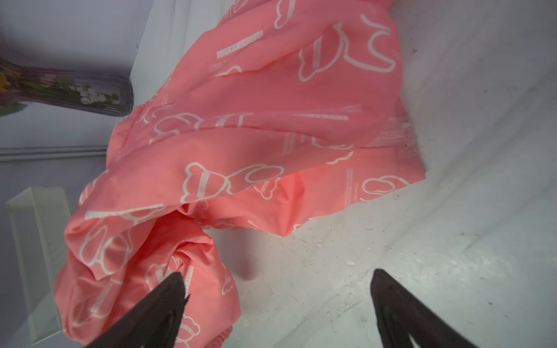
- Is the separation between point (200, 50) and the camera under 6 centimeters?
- nope
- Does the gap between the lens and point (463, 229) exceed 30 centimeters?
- nope
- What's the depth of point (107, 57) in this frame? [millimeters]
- I'd estimate 463 millimeters.
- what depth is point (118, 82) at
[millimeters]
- It's 483 millimeters away.
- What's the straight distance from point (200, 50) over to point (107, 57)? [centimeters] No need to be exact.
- About 49 centimeters.
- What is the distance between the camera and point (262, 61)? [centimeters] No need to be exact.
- Its depth is about 12 centimeters.
